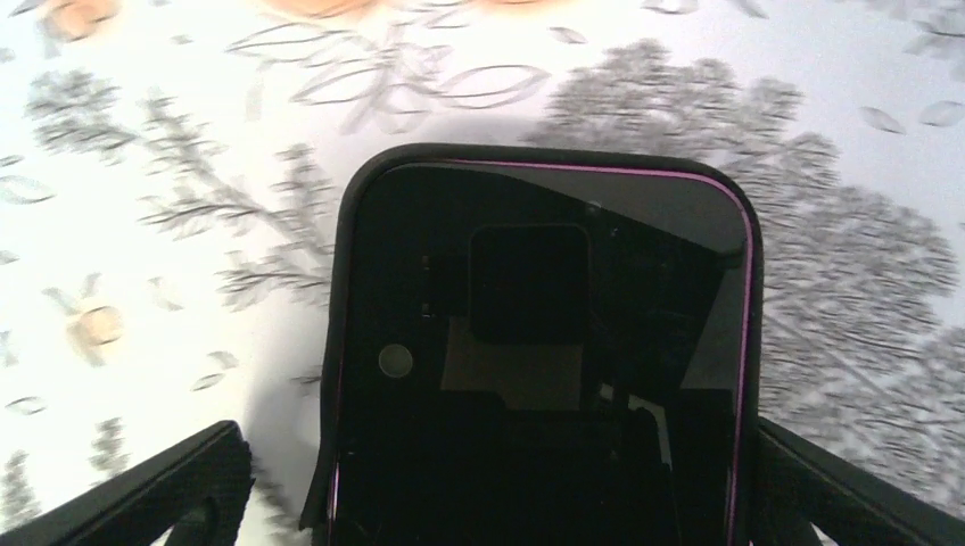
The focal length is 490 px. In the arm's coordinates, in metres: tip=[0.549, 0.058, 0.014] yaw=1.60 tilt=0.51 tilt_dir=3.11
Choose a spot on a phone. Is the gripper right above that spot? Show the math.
Phone: at (541, 372)
Going straight down, the gripper lands at: (494, 451)
Offset right in the picture ~ 0.008 m
Offset up in the picture ~ 0.017 m
Picture right, in the arm's axes = (cos(yaw), sin(yaw)) = (cos(1.60), sin(1.60)) = (-0.029, 1.000)
Picture up, in the arm's axes = (-sin(yaw), cos(yaw)) = (-1.000, -0.029)
Move = offset right * picture right + offset up * picture up = 0.008 * (-0.029, 1.000) + 0.017 * (-1.000, -0.029) = (-0.017, 0.008) m
New position = tip + move = (0.549, 0.058) + (-0.017, 0.008) = (0.532, 0.066) m
Length of the move = sqrt((-0.017)**2 + 0.008**2) = 0.019 m
Lined up (within 0.02 m)? 0.019 < 0.02, so yes
